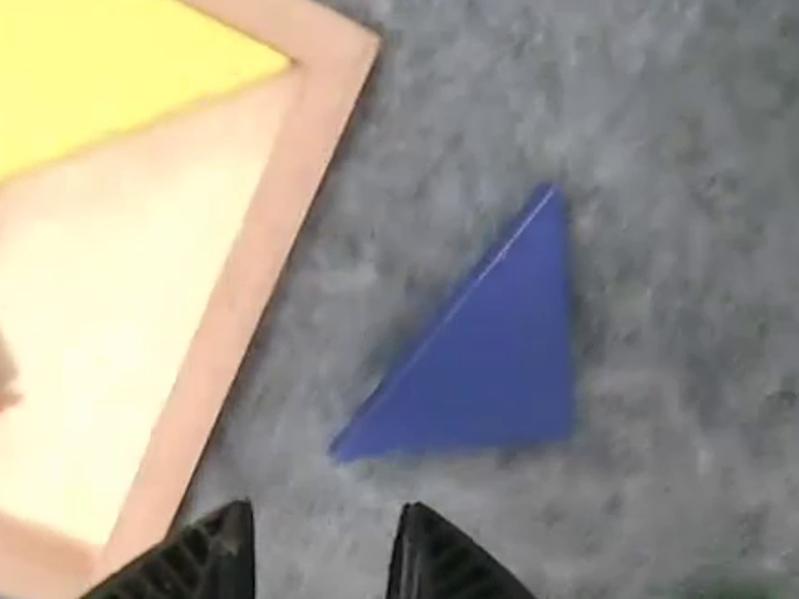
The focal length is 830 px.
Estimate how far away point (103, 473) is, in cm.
16.9
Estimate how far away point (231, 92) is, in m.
0.150
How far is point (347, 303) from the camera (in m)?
0.163
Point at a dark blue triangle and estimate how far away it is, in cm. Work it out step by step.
Position in the image: (486, 378)
Endpoints: (436, 315), (572, 424)
Size in pixels = sqrt((572 - 436)**2 + (424 - 315)**2) = 174 px
True size ~ 3.4 cm
Distance from the camera = focal length * true size / size in pixels = 830 * 3.4 / 174 = 16.2 cm
